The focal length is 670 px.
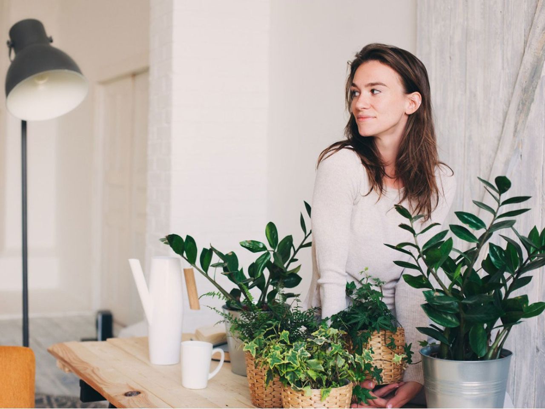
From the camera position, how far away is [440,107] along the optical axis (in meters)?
2.34

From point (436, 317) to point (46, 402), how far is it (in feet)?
10.2

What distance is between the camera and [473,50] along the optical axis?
2.22 m

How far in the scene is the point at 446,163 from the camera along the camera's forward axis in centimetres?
232

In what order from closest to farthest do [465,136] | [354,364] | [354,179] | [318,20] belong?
[354,364], [354,179], [465,136], [318,20]

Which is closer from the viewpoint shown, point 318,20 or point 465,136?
point 465,136

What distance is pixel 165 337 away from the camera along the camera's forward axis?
1.78m

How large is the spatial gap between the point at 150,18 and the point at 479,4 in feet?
6.74

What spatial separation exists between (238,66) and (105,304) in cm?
313

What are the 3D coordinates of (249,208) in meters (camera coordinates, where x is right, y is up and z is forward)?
(-0.12, -0.02, 3.61)

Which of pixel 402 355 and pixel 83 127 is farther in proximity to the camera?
pixel 83 127

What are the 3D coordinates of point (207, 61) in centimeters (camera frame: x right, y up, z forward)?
(-34, 75, 351)

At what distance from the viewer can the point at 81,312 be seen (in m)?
6.29

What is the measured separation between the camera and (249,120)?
3.60 meters

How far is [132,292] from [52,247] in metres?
1.86

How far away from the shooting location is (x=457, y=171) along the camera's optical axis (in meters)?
2.27

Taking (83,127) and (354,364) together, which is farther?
(83,127)

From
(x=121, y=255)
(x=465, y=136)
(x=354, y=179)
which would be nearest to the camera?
(x=354, y=179)

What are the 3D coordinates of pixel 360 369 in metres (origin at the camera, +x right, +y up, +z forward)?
(0.17, -0.33, 1.32)

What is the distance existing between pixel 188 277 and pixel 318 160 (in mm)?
480

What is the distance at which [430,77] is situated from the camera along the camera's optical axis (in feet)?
7.83

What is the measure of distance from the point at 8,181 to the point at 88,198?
3.54 feet

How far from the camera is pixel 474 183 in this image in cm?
220
